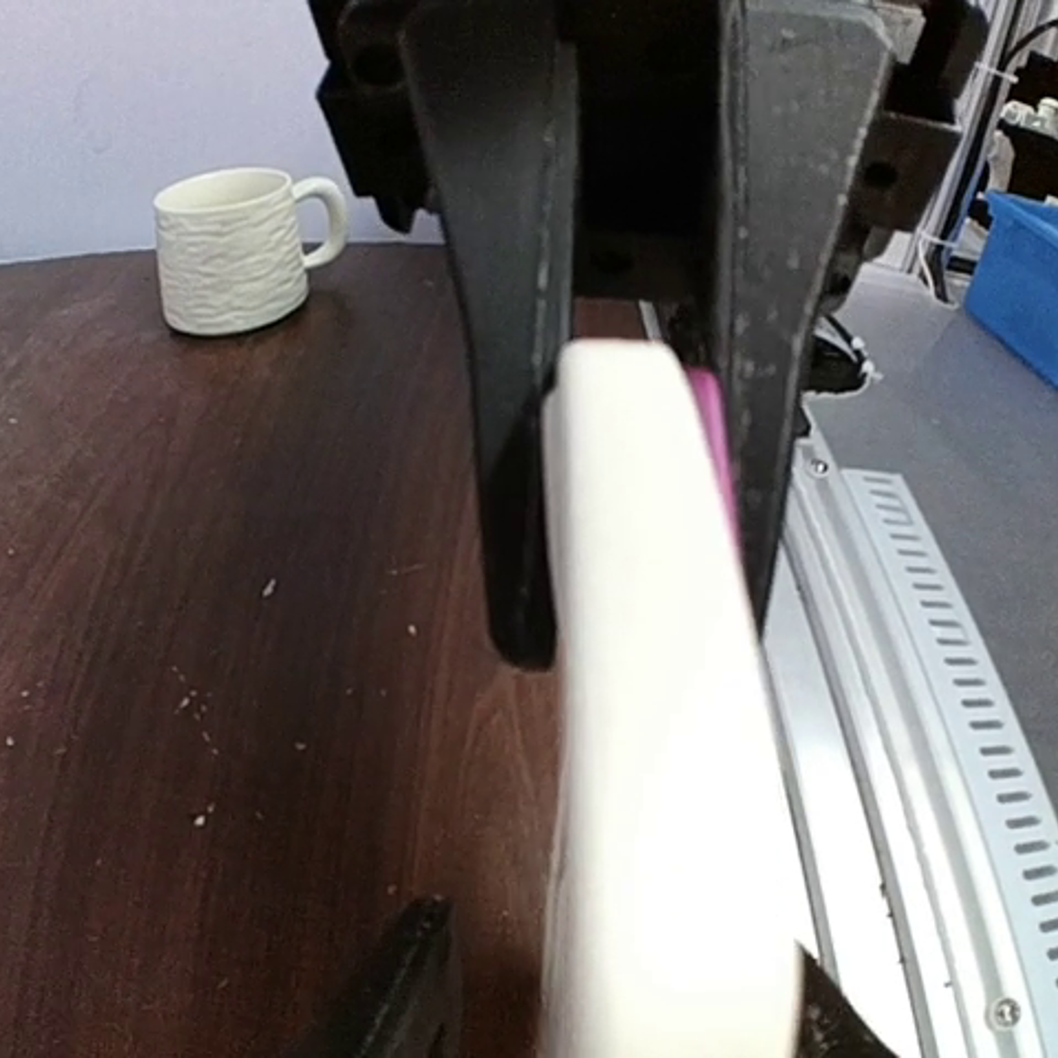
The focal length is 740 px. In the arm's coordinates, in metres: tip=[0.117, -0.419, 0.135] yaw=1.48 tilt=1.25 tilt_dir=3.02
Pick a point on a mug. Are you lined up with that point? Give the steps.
Mug: pixel (234, 263)
Where the gripper would land, going straight down: (591, 936)
Gap right in the image ≈ -0.210 m
Gap up in the image ≈ 0.367 m
Image right, in the arm's axes = (cos(yaw), sin(yaw)) = (cos(1.48), sin(1.48)) = (0.091, 0.996)
Image up, in the arm's axes = (-sin(yaw), cos(yaw)) = (-0.996, 0.091)
Move = gap right × image right + gap up × image up = -0.210 × (0.091, 0.996) + 0.367 × (-0.996, 0.091) = (-0.385, -0.176) m
Goal = tip + move = (0.117, -0.419) + (-0.385, -0.176) = (-0.268, -0.595) m
Length of the move = √((-0.385)² + (-0.176)²) = 0.423 m
Lined up (within 0.02 m)? 0.423 ≥ 0.02, so no
